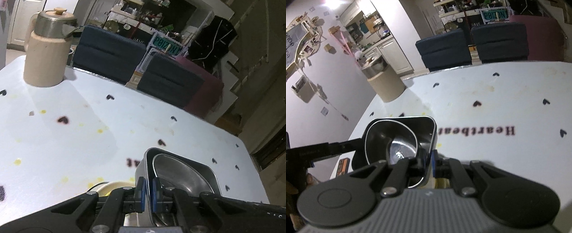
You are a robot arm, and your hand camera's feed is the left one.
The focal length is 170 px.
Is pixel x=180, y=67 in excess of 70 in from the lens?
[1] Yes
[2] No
[2] No
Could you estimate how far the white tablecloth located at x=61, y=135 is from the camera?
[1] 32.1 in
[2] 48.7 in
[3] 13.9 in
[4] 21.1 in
[3] 13.9 in
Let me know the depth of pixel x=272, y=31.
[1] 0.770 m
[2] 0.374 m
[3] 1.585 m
[3] 1.585 m
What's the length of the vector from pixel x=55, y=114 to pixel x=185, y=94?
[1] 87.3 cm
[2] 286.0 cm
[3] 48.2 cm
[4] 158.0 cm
[1] 87.3 cm
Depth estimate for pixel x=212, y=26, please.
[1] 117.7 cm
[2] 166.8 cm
[2] 166.8 cm
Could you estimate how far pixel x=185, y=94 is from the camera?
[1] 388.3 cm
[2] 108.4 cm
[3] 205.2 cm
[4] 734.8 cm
[2] 108.4 cm
